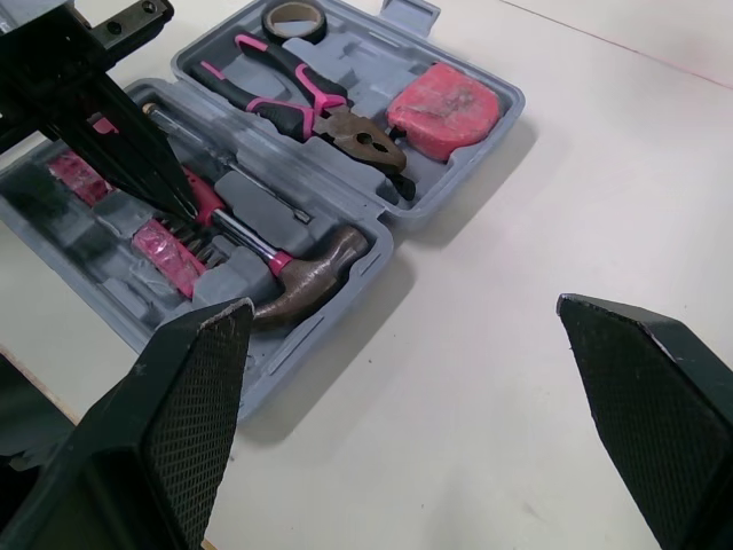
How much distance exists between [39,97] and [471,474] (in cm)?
23.8

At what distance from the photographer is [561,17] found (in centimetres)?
33.5

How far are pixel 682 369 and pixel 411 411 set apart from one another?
14.7cm

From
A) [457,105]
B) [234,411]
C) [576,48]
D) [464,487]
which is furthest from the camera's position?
[576,48]

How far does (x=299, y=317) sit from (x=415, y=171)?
107mm

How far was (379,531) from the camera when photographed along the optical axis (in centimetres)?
17.9

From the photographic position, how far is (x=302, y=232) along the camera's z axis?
228 millimetres

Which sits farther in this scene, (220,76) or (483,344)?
(220,76)

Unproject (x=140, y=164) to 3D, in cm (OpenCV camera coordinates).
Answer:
(-11.0, -5.4, 21.4)

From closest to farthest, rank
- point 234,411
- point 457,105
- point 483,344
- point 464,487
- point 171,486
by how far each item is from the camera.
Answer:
point 171,486, point 234,411, point 464,487, point 483,344, point 457,105

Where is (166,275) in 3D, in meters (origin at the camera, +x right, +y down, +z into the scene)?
(-0.097, 0.000, 0.216)

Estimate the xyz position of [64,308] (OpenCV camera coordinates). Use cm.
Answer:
(-15.3, 1.6, 22.4)

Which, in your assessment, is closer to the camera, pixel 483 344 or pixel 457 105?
pixel 483 344

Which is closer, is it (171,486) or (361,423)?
(171,486)

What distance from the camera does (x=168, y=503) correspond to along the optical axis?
0.06 metres

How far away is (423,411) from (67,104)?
0.21 m

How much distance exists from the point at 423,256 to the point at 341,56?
0.16 m

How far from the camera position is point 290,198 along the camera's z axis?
0.784 ft

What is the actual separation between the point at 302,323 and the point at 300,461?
0.193 ft

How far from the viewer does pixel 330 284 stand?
21.1cm

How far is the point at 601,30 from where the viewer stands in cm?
32.8

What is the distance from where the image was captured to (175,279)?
0.704 ft

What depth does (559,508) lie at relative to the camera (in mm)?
182
